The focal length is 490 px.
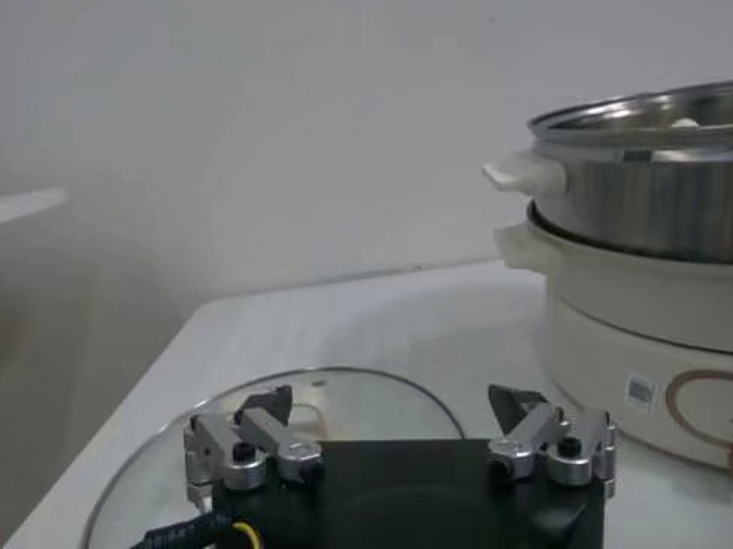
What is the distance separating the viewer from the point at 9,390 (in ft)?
2.70

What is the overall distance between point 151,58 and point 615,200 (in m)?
0.60

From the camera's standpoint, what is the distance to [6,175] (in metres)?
0.70

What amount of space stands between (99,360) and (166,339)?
0.12 m

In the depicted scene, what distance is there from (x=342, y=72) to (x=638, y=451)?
1.785 ft

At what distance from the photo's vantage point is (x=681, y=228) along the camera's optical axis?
0.884 ft

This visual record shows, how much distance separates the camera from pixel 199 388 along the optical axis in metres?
0.51

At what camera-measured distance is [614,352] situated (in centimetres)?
33.5

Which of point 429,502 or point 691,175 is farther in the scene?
point 691,175

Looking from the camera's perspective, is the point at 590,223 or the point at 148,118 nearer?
the point at 590,223

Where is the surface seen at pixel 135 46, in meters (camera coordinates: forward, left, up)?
(0.638, 0.303, 0.297)

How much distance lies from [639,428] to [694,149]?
0.19 metres

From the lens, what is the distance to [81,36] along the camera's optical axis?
63.4cm

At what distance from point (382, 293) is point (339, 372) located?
211mm

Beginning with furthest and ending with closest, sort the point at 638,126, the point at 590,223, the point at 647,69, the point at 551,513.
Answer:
the point at 647,69
the point at 638,126
the point at 590,223
the point at 551,513

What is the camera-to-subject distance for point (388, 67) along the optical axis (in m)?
0.65

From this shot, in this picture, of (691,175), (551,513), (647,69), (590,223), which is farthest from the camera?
(647,69)

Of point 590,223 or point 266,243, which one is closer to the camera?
point 590,223

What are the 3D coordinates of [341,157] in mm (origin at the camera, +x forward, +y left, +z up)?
(686, 36, 163)

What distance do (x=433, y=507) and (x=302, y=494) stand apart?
0.04 meters

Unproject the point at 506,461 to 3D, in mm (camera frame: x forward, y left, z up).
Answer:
(151, -44, -58)

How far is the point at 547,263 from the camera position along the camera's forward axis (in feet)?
1.19

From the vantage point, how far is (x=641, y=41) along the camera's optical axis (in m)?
0.63
